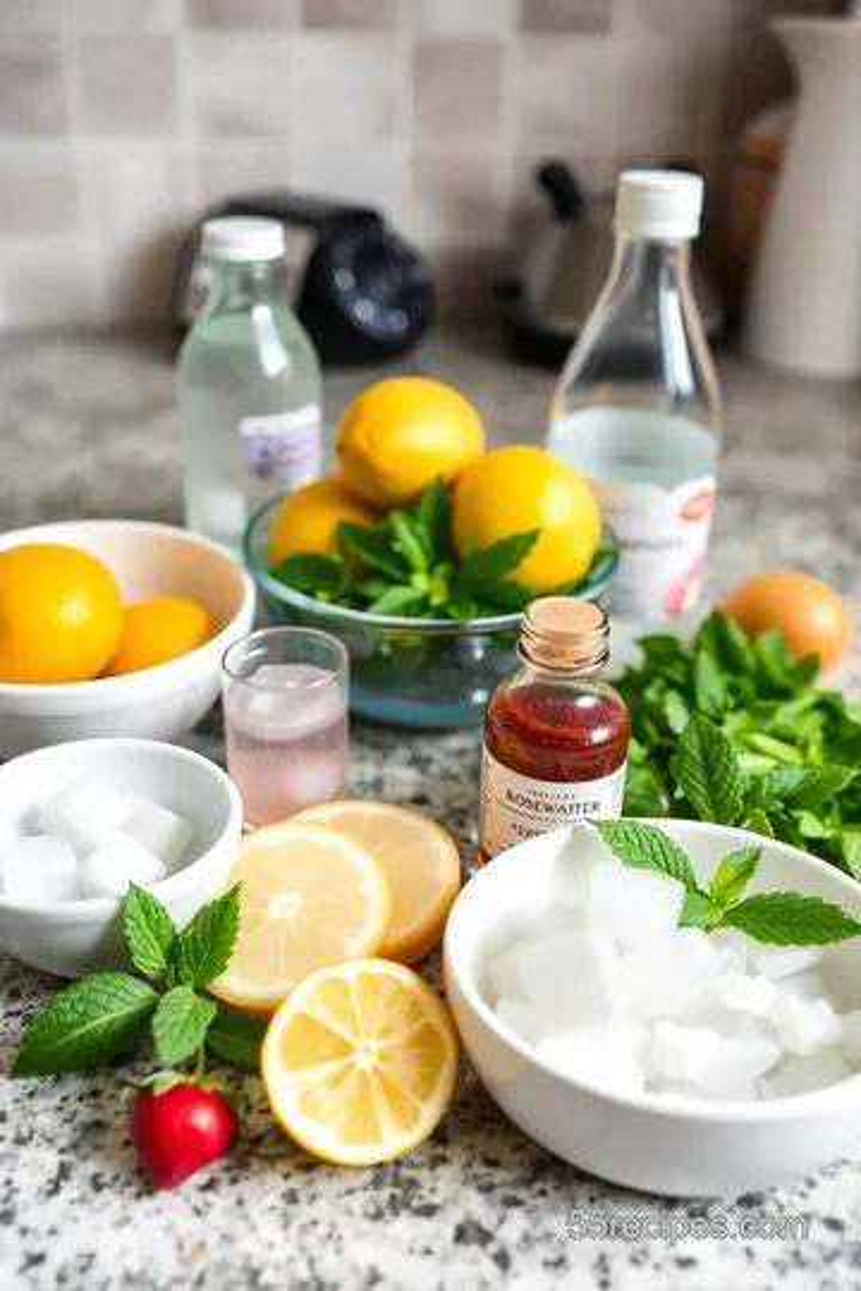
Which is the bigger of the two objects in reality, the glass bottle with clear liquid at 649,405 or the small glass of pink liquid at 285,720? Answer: The glass bottle with clear liquid
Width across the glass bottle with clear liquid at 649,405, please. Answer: 7.9 cm
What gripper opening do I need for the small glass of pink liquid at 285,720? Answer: 4.8 cm
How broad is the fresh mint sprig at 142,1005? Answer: 8.7 cm
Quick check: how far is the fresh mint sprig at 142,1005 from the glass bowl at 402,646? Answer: 21.2 cm
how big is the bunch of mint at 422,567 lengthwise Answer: 13.6 cm
